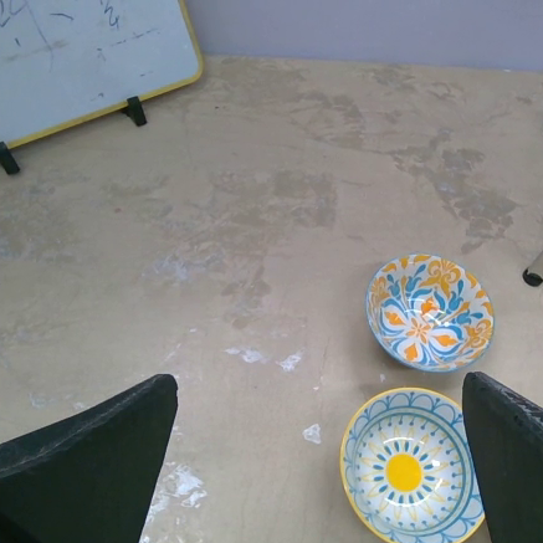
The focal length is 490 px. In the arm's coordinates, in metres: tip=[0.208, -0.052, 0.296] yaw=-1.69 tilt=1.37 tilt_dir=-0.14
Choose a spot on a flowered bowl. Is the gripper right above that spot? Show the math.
Flowered bowl: at (429, 310)
Spot straight below the gripper: (283, 511)
Error right in the picture ≈ 0.134 m
Error up in the picture ≈ 0.189 m
Picture right, in the arm's axes = (cos(yaw), sin(yaw)) = (cos(-1.69), sin(-1.69)) = (-0.119, -0.993)
Picture up, in the arm's axes = (-sin(yaw), cos(yaw)) = (0.993, -0.119)
Move = error right × picture right + error up × picture up = 0.134 × (-0.119, -0.993) + 0.189 × (0.993, -0.119) = (0.172, -0.156) m
Goal = tip + move = (0.208, -0.052) + (0.172, -0.156) = (0.380, -0.208) m
Distance to move = √(0.172² + (-0.156)²) = 0.232 m
Lined up (within 0.02 m)? 0.232 ≥ 0.02, so no
